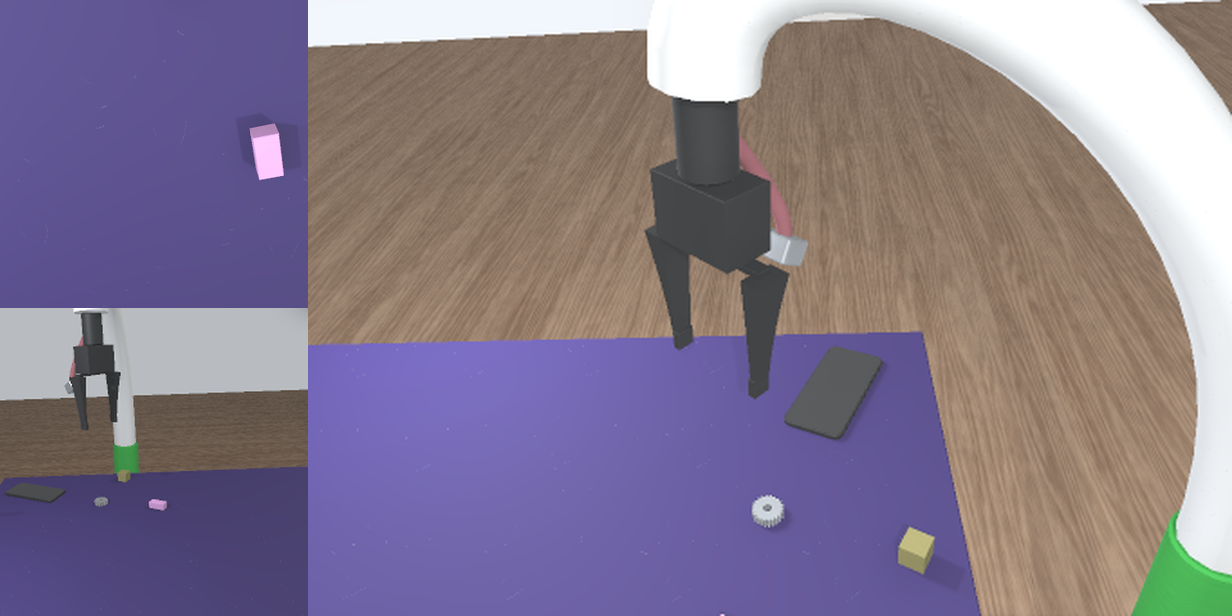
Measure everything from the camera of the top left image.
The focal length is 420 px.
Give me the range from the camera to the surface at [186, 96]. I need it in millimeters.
320 mm

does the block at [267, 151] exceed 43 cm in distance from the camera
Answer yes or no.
no

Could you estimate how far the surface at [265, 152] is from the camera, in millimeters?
325 mm

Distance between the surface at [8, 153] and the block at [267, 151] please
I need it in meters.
0.210 m

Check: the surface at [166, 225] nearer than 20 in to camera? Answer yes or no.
yes

